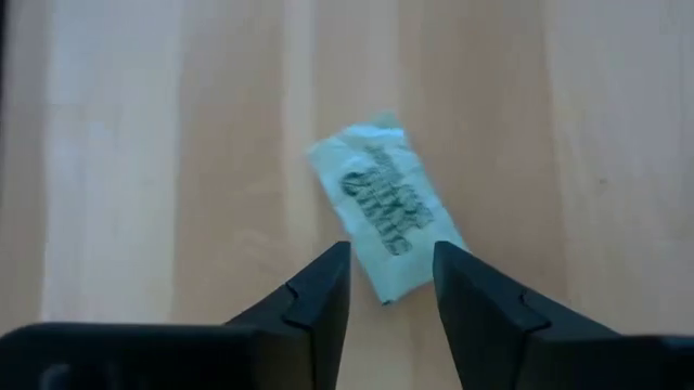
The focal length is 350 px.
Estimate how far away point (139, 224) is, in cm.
14.4
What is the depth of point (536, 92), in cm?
11.6
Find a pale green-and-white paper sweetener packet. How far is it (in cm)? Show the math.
Position in the image: (364, 160)
Endpoints: (346, 128), (427, 281)
Size in the image = sqrt((427 - 346)**2 + (281 - 128)**2) = 173 px
Real size ~ 6.1 cm
Depth = focal length * real size / size in the image = 350 * 6.1 / 173 = 12.3 cm
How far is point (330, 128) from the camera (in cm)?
13.1
